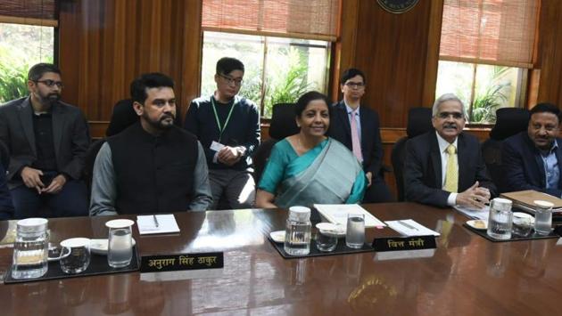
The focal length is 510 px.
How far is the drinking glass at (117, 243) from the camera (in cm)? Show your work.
Edges: (119, 218), (119, 268)
True size ≈ 14.2 cm
Size in the image = 268 - 218 = 50 px
Distance = focal length · true size / size in the image = 510 · 14.2 / 50 = 144.8 cm
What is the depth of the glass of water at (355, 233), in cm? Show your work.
Edges: (355, 213), (355, 248)
True size ≈ 12.0 cm
Size in the image = 248 - 213 = 35 px
Distance = focal length · true size / size in the image = 510 · 12.0 / 35 = 174.9 cm
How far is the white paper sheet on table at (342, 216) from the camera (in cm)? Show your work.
Edges: (313, 204), (385, 225)
True size ≈ 31.3 cm
Size in the image = √((385 - 313)² + (225 - 204)²) = 75 px
Distance = focal length · true size / size in the image = 510 · 31.3 / 75 = 212.8 cm
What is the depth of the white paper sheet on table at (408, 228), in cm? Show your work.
Edges: (384, 221), (439, 234)
True size ≈ 22.0 cm
Size in the image = √((439 - 384)² + (234 - 221)²) = 57 px
Distance = focal length · true size / size in the image = 510 · 22.0 / 57 = 196.8 cm
